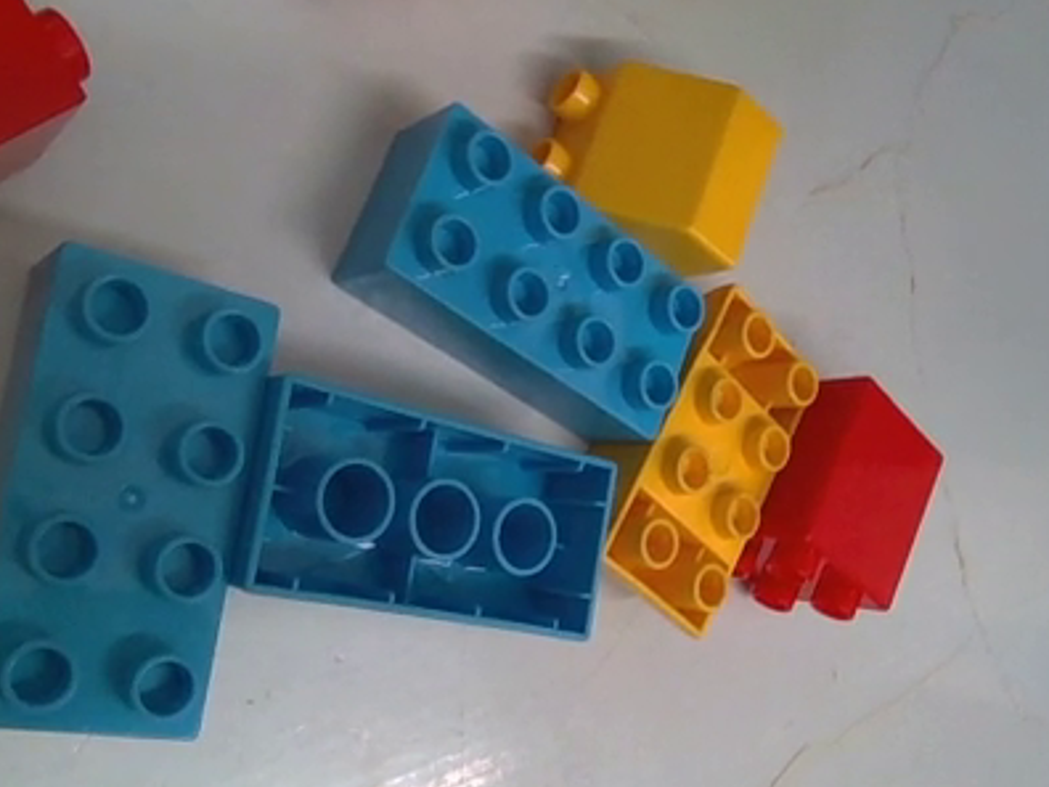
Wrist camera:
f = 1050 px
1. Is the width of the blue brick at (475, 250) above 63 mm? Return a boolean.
false
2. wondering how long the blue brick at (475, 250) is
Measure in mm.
65
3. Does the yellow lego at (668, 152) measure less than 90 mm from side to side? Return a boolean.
true
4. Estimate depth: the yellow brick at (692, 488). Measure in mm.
195
